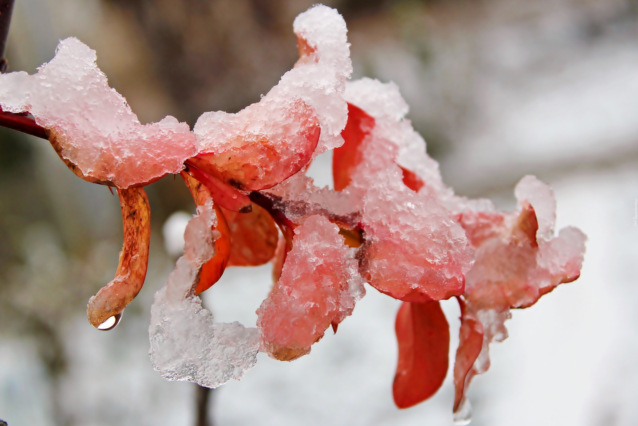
whats closer to the camera pixel <471, 218> or the curled leaf @ <127, 259>
Answer: curled leaf @ <127, 259>
Along the viewing direction, how far away is the red leaf @ <466, 352>? (in mm) Number only.
Answer: 92
Estimate how far from the lens pixel <73, 73> is. (in mm) Number only.
Answer: 72
What depth does the camera see pixel <361, 243> at? (in mm) Number only.
Answer: 88
How far away does pixel <86, 155> sit from the point where this was shot? (in mm) Number only.
Answer: 69
